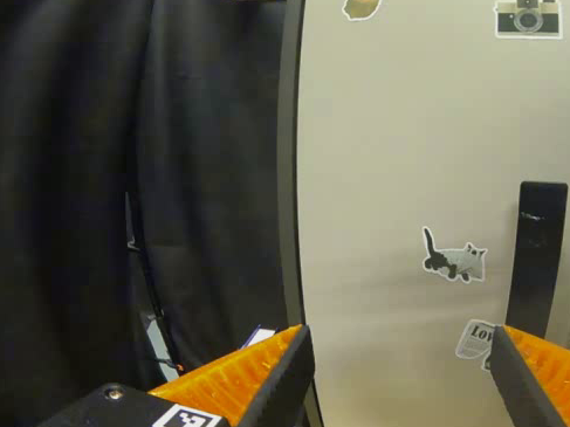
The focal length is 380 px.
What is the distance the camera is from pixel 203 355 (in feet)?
2.903

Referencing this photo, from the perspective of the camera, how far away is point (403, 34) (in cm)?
24.0

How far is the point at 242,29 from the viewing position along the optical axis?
2.207ft

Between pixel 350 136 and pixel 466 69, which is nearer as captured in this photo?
pixel 466 69

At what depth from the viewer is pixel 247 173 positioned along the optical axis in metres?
0.761

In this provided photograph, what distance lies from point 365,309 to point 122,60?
67.8 centimetres

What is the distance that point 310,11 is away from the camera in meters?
0.301

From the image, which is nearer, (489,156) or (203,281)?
(489,156)

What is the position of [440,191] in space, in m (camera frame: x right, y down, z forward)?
(0.110, -0.017, 0.248)

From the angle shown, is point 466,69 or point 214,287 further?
point 214,287

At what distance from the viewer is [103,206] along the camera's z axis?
2.263 feet

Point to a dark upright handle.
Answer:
[536, 257]

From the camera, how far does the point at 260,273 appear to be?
819 millimetres

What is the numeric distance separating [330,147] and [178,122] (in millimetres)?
536

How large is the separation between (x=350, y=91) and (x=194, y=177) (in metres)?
0.552

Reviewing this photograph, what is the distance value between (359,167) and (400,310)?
142mm

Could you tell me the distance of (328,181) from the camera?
12.62 inches

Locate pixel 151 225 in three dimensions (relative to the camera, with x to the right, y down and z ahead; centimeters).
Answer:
(-30.0, 3.6, 80.0)
